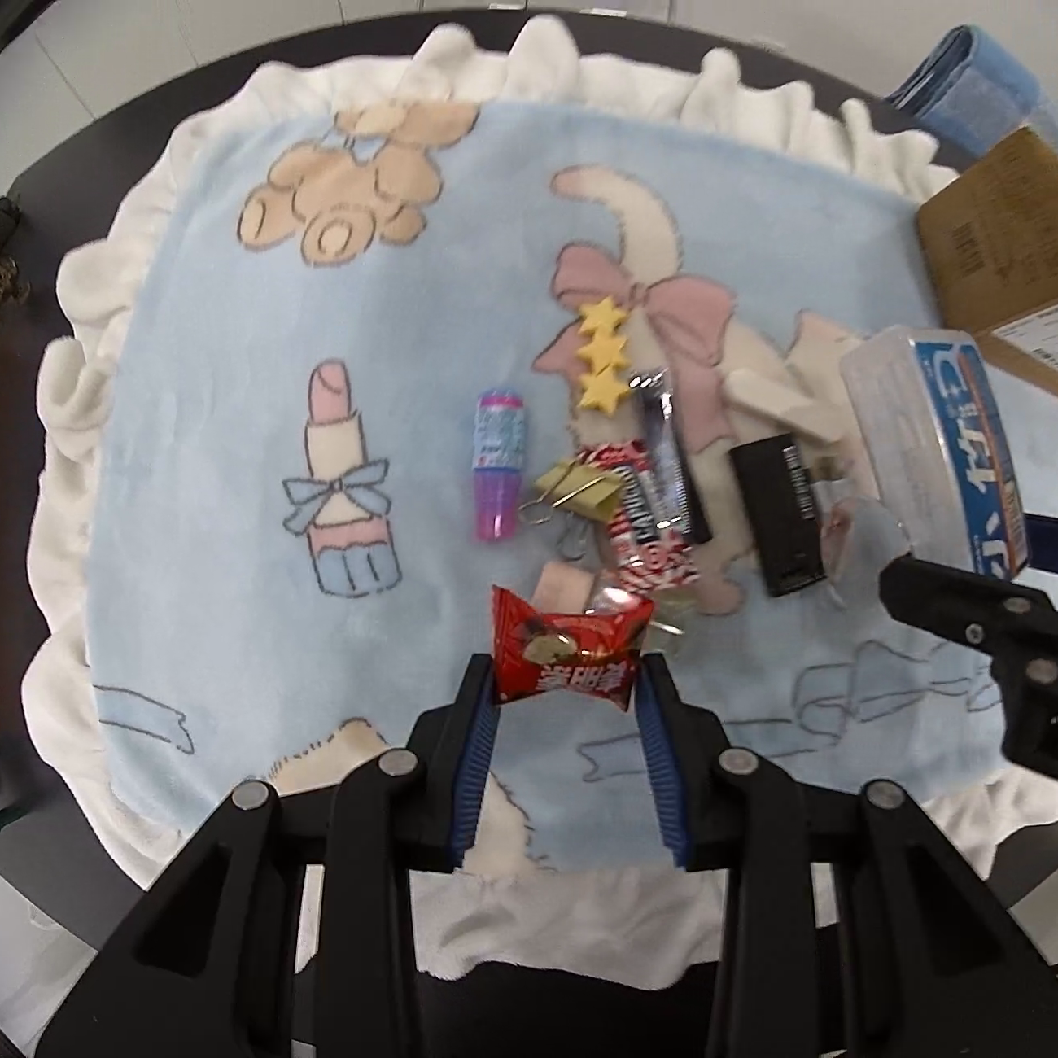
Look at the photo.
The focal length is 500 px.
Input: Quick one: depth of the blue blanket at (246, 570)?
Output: About 0.159 m from the camera.
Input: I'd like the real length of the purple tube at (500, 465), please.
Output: Somewhere around 0.053 m.
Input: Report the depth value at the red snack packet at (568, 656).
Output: I'd say 0.105 m.
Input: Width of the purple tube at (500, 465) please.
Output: The purple tube at (500, 465): about 0.018 m.
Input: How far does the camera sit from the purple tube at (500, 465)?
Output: Roughly 0.168 m from the viewpoint.
